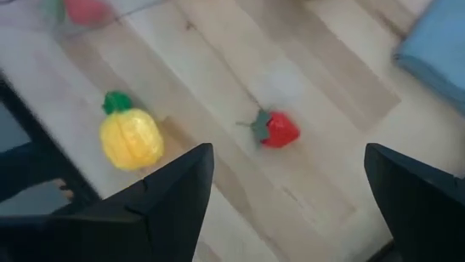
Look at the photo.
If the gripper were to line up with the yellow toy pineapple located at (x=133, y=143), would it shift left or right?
I'm going with left.
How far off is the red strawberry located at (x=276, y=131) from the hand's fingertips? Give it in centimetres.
About 11.7cm straight-line.
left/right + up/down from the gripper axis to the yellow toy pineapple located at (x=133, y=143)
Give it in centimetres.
It's 12.6cm left and 5.4cm down.
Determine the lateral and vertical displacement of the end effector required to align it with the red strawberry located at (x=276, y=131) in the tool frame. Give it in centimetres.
The gripper should go 0.6cm left and 4.2cm down.
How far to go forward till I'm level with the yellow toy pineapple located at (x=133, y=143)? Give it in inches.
It's 4.3in.
